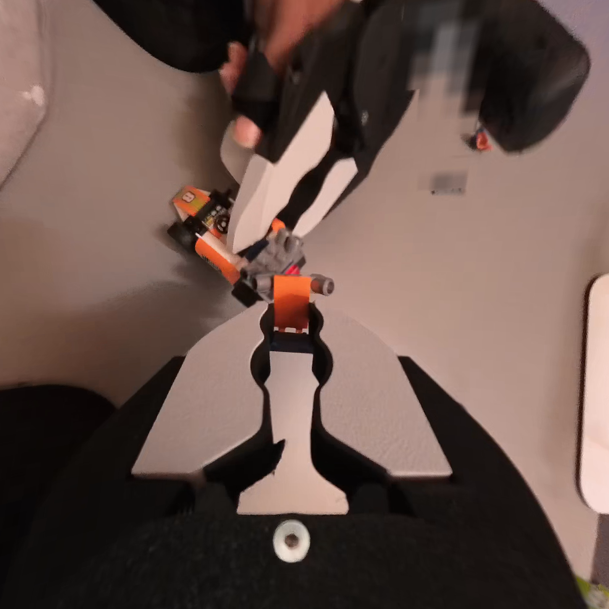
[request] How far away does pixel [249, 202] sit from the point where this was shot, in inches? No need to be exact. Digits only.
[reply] 7
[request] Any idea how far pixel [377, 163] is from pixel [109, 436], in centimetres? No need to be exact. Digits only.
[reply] 27
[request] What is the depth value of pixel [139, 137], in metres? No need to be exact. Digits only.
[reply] 0.22
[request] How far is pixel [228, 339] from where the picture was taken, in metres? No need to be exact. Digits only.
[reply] 0.10
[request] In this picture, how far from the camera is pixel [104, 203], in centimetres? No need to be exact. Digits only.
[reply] 21
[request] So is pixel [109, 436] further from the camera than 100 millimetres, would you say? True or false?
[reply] false
